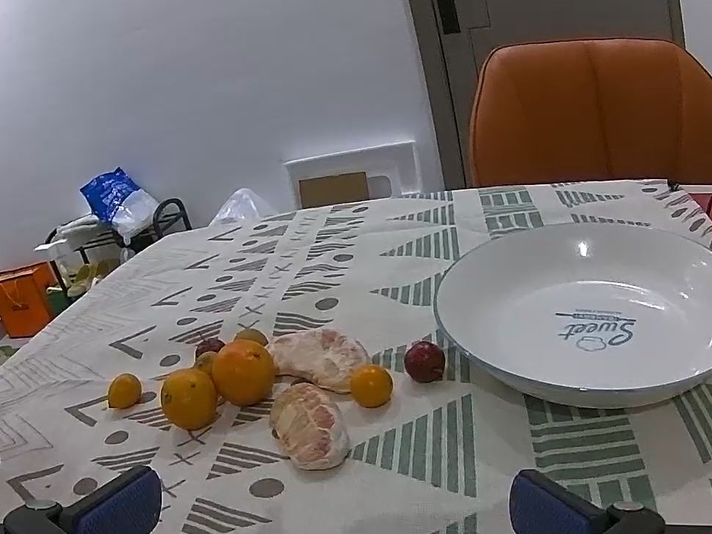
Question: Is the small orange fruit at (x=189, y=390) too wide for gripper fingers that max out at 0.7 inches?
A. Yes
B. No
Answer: A

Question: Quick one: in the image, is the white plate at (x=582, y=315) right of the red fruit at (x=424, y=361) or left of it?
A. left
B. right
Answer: B

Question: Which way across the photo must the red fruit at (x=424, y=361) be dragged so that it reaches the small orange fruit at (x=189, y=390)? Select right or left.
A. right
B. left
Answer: B

